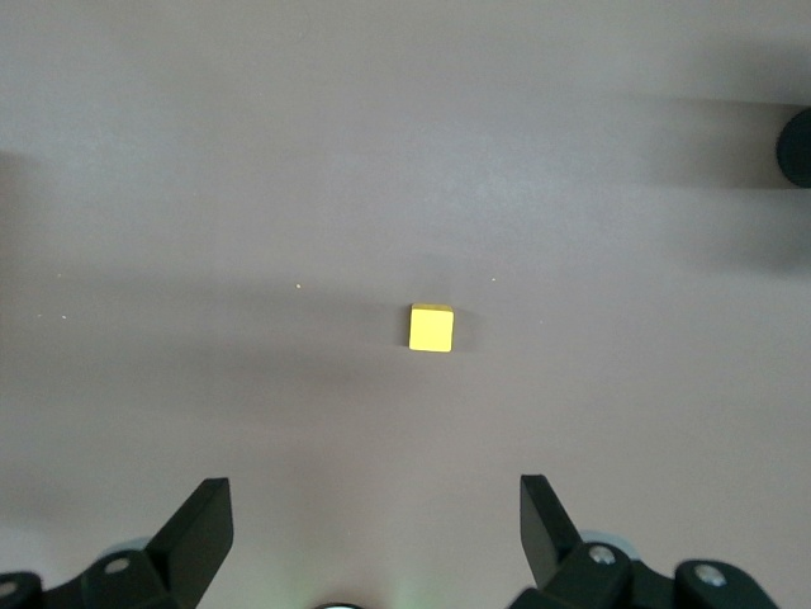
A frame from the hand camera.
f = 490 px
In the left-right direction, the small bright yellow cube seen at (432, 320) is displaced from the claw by 4.3 cm right.
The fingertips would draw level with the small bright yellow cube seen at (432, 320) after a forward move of 41.3 cm.
